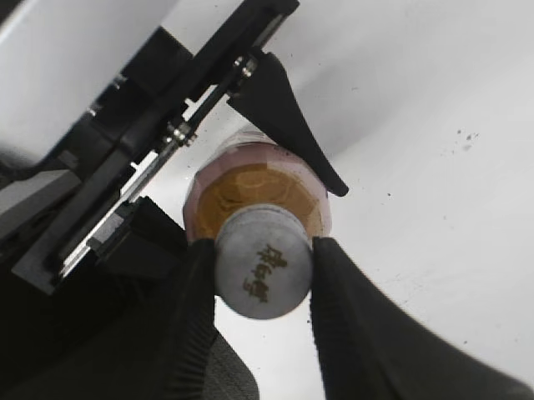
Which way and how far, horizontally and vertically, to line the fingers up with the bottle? 0.1 cm right, 1.8 cm up
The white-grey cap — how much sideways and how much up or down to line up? 0.0 cm left, 0.7 cm up
